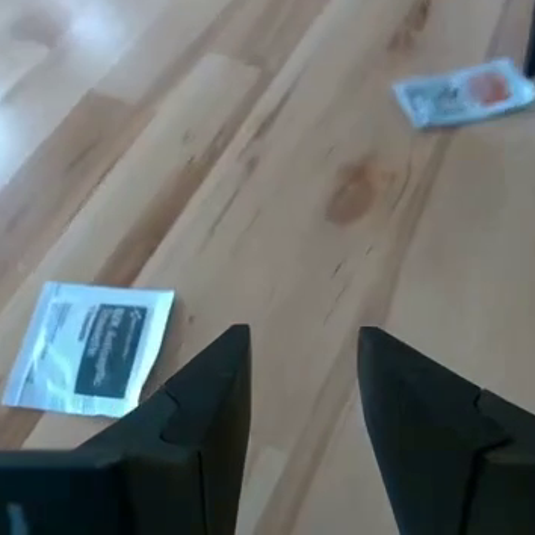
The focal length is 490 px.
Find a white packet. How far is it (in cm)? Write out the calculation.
Position in the image: (97, 330)
Edges: (80, 413), (96, 286)
Size in pixels = √((96 − 80)² + (413 − 286)²) = 128 px
Physical size ≈ 5.2 cm
Distance = focal length × physical size / size in pixels = 490 × 5.2 / 128 = 19.9 cm
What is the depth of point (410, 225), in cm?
20.9
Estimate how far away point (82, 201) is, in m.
0.227
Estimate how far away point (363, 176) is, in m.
0.223
